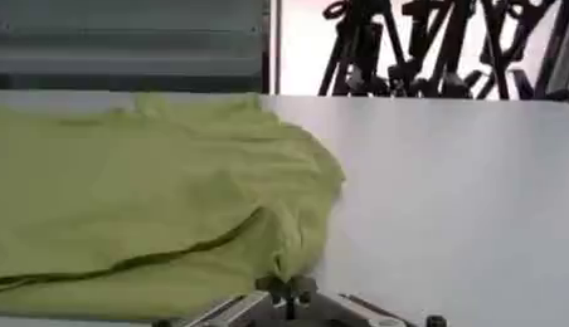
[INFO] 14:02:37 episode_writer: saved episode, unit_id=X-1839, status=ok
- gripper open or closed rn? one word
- Closed
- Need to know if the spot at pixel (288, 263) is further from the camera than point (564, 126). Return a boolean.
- False
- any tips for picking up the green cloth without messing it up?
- Pinch it gently by an edge and lift slowly so it doesn't bunch up.
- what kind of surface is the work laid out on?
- a plain white tabletop
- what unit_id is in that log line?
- X-1839
